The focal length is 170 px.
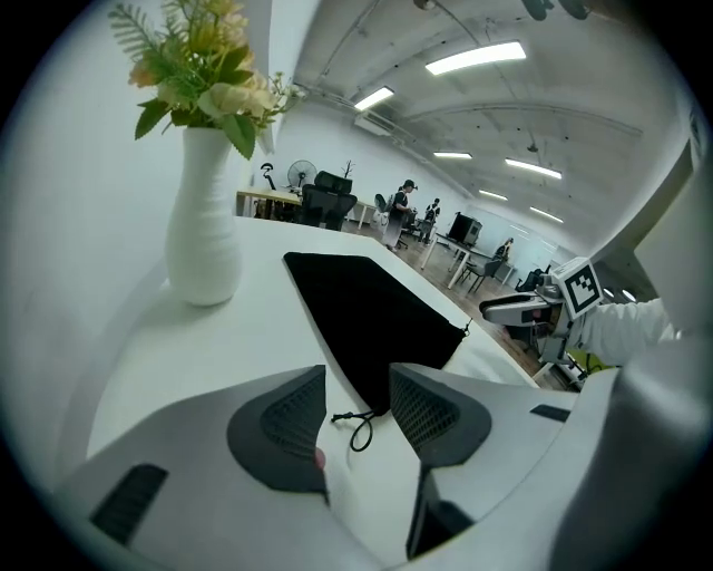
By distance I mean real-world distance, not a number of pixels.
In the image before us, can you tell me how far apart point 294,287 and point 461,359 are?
301 mm

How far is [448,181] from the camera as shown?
4794 millimetres

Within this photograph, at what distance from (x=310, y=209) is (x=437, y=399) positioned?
1.676m

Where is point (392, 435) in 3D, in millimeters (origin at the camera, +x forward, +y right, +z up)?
(121, 34, -139)

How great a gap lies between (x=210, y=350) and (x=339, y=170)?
464.5 cm

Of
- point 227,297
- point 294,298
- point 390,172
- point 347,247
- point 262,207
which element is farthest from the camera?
point 390,172

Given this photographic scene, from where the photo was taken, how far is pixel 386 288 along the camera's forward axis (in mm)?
343

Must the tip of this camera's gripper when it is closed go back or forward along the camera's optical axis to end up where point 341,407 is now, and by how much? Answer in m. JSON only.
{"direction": "forward", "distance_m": 0.025}

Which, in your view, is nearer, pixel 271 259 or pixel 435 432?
pixel 435 432

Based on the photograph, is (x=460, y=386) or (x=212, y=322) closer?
(x=460, y=386)

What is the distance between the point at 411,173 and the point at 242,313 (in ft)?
18.384

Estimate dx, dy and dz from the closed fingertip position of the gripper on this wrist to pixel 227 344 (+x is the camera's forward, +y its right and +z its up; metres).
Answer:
(0.039, -0.145, -0.011)

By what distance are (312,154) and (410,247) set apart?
132.97 inches

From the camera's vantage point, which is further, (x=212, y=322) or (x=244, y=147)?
(x=212, y=322)

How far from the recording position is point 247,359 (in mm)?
145

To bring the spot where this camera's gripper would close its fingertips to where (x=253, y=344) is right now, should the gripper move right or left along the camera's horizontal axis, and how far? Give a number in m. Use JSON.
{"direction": "left", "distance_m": 0.120}

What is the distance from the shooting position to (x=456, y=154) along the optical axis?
3079 mm

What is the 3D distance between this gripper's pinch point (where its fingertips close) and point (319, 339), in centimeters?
10.4

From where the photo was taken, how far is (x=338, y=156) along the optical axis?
11.668 ft

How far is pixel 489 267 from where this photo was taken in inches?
99.76

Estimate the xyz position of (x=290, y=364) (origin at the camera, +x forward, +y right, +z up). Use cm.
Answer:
(15.8, -6.8, -8.3)

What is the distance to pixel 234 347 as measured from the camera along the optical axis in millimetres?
149

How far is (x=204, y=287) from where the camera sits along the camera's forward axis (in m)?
0.155

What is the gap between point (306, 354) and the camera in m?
0.175

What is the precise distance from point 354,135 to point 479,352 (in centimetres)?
493.6

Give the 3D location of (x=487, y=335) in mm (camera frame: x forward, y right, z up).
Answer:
(317, 299, -117)

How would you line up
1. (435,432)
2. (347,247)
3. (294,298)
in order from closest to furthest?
(435,432) < (294,298) < (347,247)
